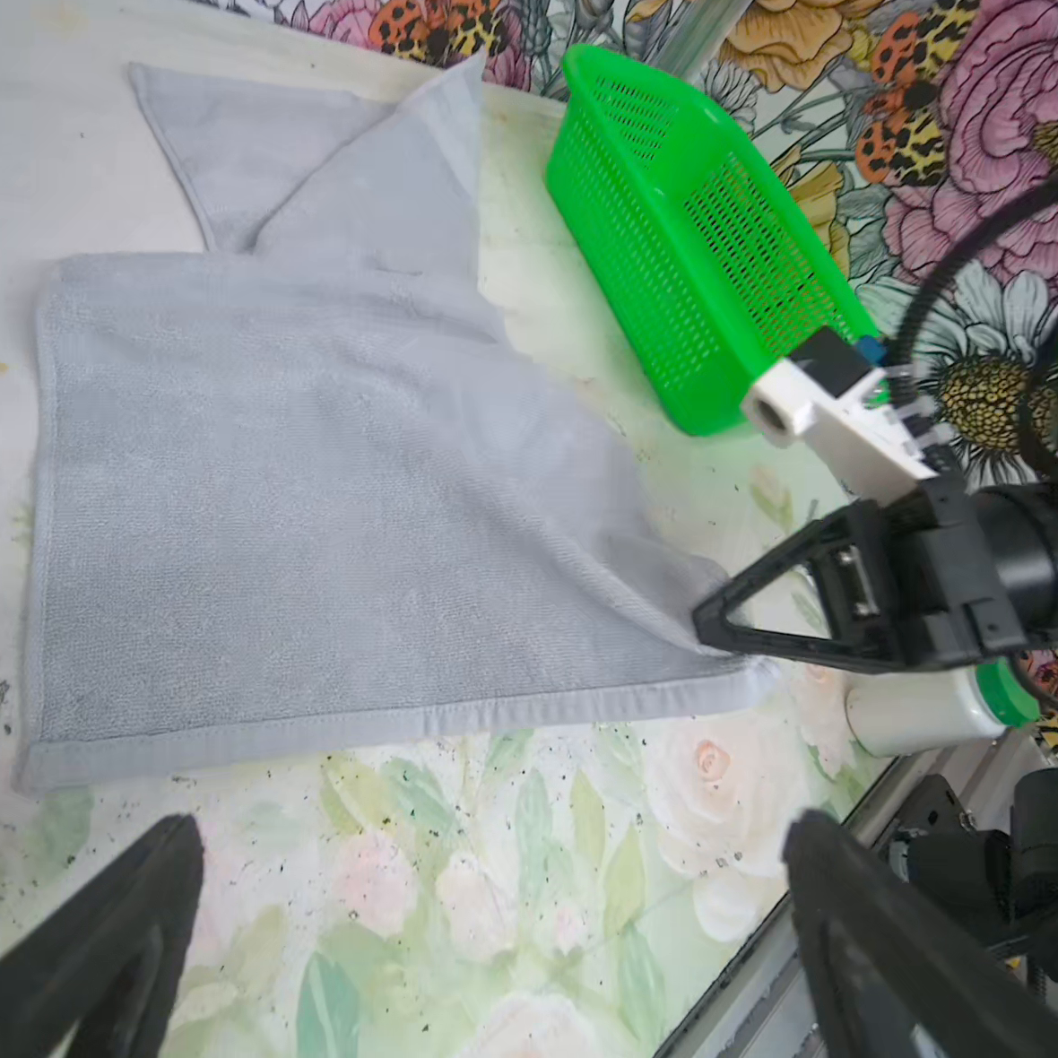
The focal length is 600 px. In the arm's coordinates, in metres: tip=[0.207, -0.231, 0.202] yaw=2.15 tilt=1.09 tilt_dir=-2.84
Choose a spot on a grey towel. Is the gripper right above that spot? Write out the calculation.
Grey towel: pixel (348, 548)
Where the gripper would land: (259, 893)
Error right in the image ≈ 0.017 m
Error up in the image ≈ 0.149 m
Image right, in the arm's axes = (cos(yaw), sin(yaw)) = (cos(2.15), sin(2.15)) = (-0.547, 0.837)
Image up, in the arm's axes = (-sin(yaw), cos(yaw)) = (-0.837, -0.547)
Move = error right × image right + error up × image up = 0.017 × (-0.547, 0.837) + 0.149 × (-0.837, -0.547) = (-0.134, -0.067) m
Target = tip + move = (0.207, -0.231) + (-0.134, -0.067) = (0.073, -0.298) m
Length of the move = √((-0.134)² + (-0.067)²) = 0.150 m
Lined up (within 0.02 m)? 0.150 ≥ 0.02, so no
